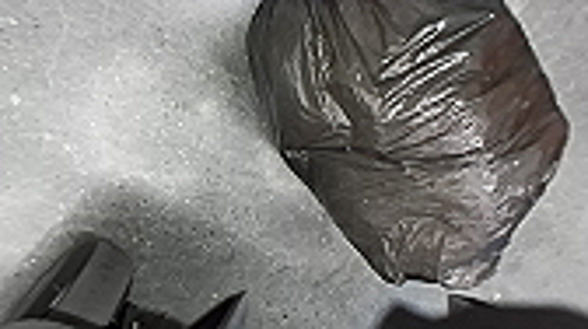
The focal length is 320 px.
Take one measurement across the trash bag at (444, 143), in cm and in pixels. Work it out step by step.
Real span: about 26.0 cm
Edge pixels: (278, 143), (565, 143)
Span in pixels = 565 - 278 = 287 px
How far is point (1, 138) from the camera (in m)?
0.35
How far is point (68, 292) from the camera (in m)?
0.30
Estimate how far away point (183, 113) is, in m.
0.40
